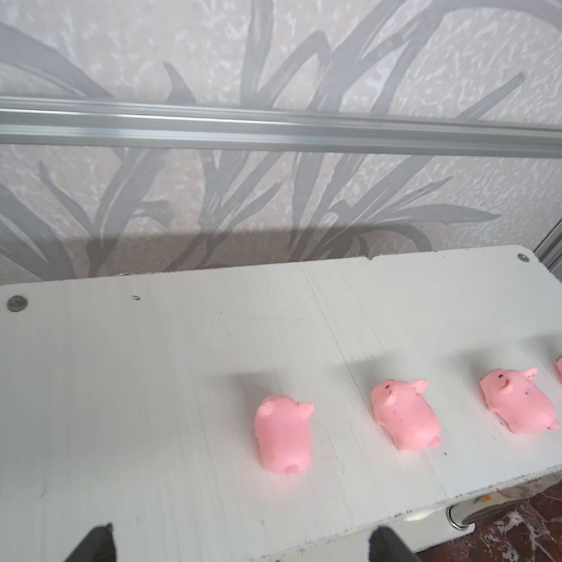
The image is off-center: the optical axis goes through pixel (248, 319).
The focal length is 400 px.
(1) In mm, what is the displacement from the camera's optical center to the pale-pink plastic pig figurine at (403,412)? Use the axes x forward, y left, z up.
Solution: (251, -97, -52)
